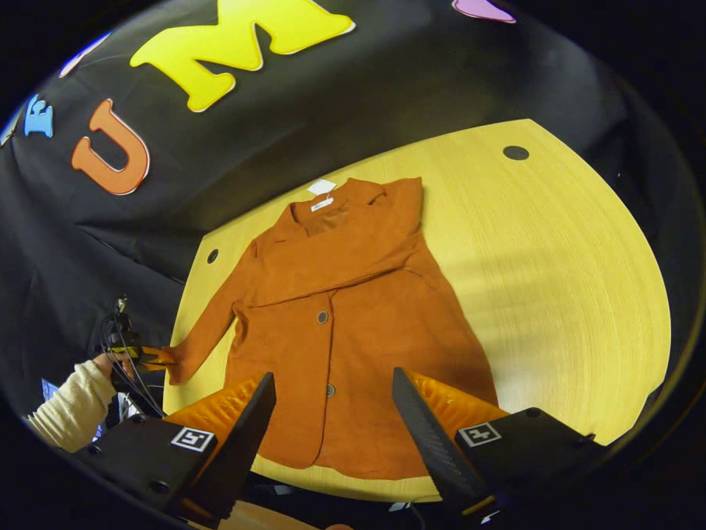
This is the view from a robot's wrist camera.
Tell me the distance from the viewpoint to the orange jacket at column 346, row 327. -> 351 mm
Report the depth value at the point at column 231, row 429. -> 70 mm
Find the depth of the point at column 398, row 436. -> 232 mm
What's the range from the camera to the point at column 394, row 96? -> 388 mm
Estimate how far from the lens the point at column 146, row 299 is. -> 724 mm
Is distance camera to the point at column 369, row 412 smaller than 400 mm? Return a boolean. -> true
distance from camera to the point at column 407, row 440? -> 224 mm
